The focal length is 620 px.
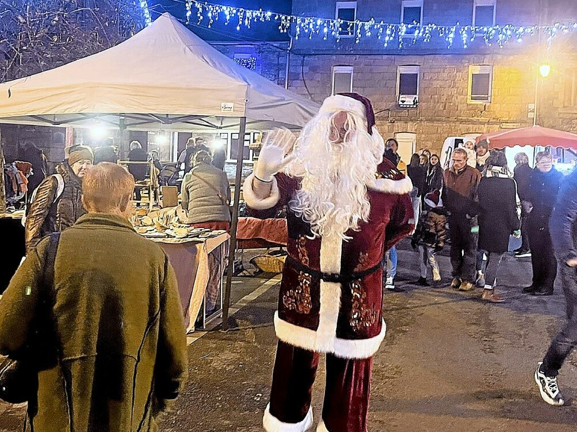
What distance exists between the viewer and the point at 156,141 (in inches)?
1020

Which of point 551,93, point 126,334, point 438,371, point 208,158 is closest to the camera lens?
point 126,334

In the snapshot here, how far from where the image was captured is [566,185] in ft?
14.7

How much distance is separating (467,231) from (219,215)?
352cm

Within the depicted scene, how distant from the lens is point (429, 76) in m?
22.8

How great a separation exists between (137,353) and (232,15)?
21.5 meters

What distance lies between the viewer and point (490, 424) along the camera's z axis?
447 cm

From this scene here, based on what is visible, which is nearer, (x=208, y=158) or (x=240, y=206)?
(x=208, y=158)

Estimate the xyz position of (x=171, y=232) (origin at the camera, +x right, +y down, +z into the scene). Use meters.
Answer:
(-1.18, 0.17, 6.23)

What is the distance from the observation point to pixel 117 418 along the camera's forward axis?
8.16ft

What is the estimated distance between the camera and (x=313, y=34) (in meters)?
23.5

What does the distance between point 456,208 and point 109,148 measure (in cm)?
487

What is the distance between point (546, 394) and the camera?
4.87 m

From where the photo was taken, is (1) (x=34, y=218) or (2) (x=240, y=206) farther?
(2) (x=240, y=206)

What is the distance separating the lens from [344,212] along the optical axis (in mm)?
3324

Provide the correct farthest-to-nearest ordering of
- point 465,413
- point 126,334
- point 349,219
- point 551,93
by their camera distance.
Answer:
point 551,93 → point 465,413 → point 349,219 → point 126,334

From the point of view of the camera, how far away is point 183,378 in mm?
2628

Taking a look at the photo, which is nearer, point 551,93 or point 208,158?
point 208,158

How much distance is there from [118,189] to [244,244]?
6037 millimetres

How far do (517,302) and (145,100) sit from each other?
18.3 feet

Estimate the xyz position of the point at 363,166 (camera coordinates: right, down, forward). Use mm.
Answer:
(413, -274, 3415)

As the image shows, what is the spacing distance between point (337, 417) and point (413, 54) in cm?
2106

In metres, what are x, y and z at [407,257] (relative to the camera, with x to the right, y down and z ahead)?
(2.32, 0.80, 12.11)
